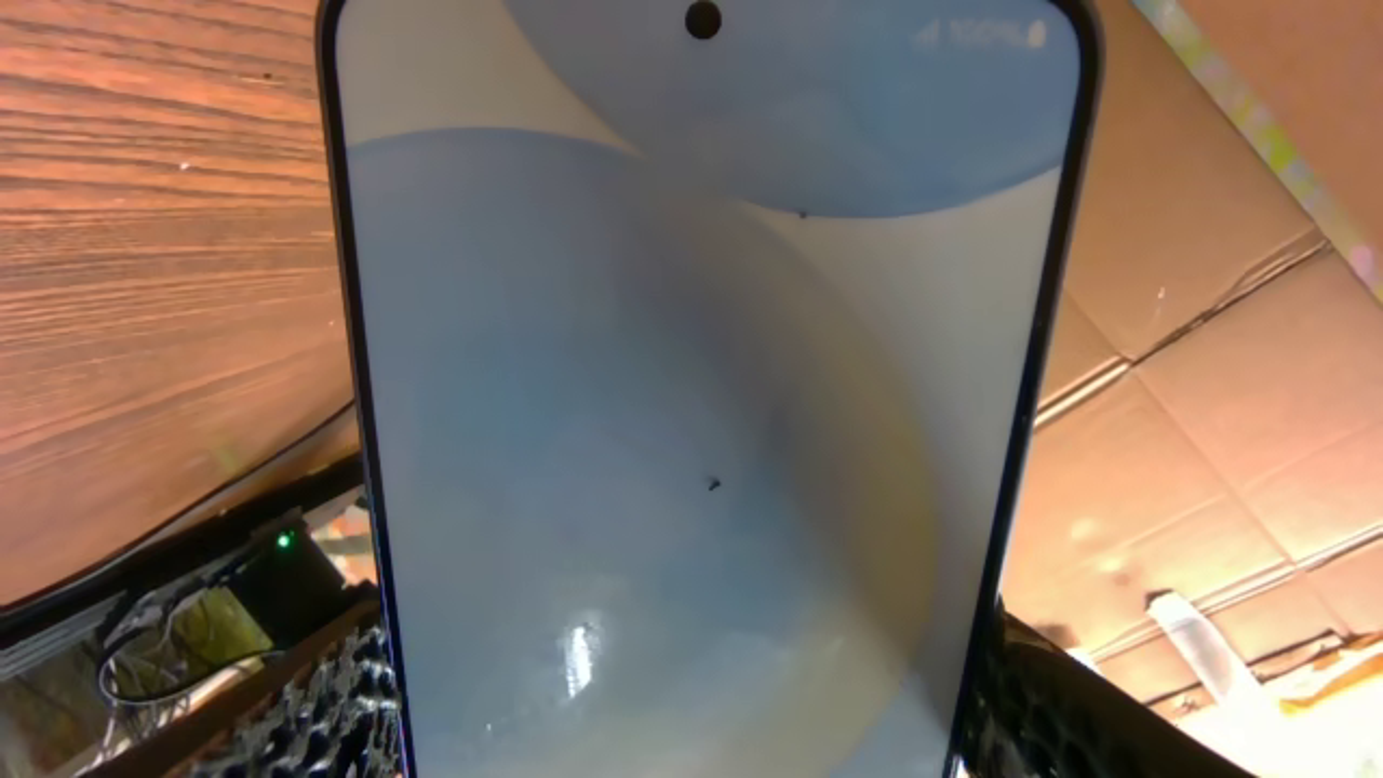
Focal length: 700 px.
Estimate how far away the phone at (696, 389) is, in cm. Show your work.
True span ~ 7.4 cm
Edge pixels: (357, 389), (1036, 389)
Apparent span = 1036 - 357 = 679 px
Distance = focal length * true span / apparent span = 700 * 7.4 / 679 = 7.6 cm
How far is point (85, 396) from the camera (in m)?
0.265
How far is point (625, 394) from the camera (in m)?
0.076
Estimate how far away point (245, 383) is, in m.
0.350
